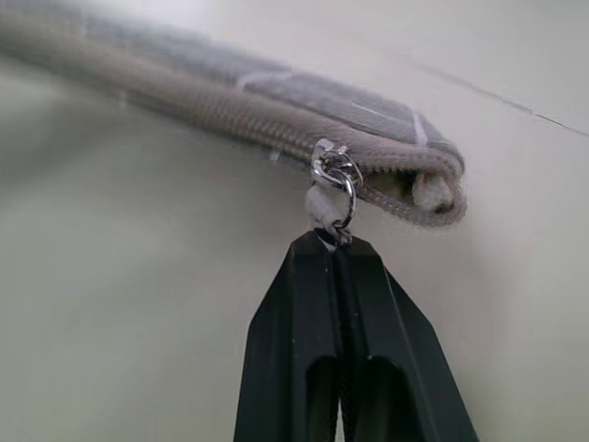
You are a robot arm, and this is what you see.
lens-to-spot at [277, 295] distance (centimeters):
7.1
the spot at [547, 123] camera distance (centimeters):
19.0
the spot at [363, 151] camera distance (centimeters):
8.6
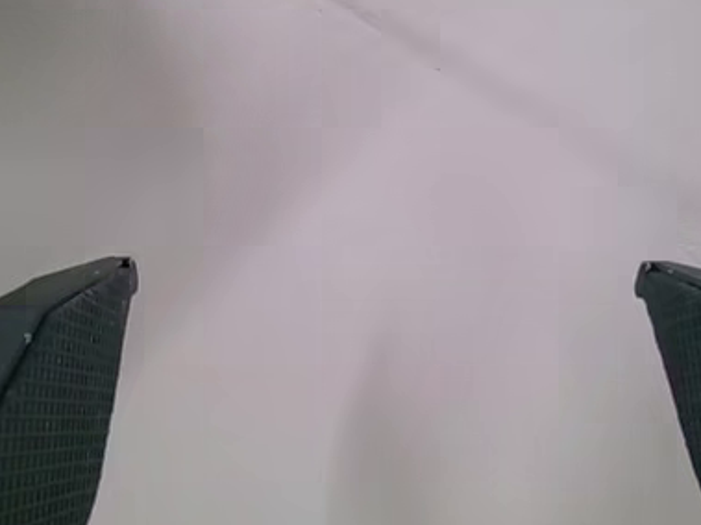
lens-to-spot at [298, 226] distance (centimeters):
19.7
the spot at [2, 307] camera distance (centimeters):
7.5
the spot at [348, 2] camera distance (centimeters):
24.1
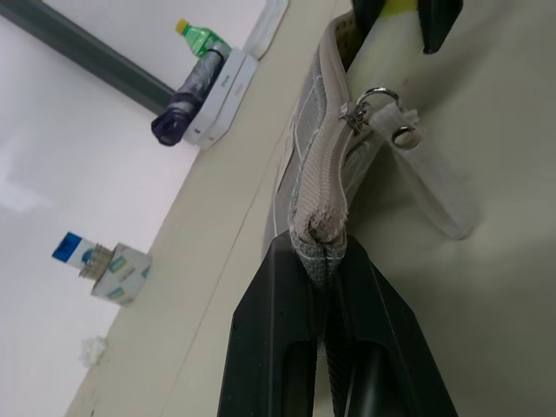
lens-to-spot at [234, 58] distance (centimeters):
60.2
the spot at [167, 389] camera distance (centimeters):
27.3
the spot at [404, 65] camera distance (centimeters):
12.9
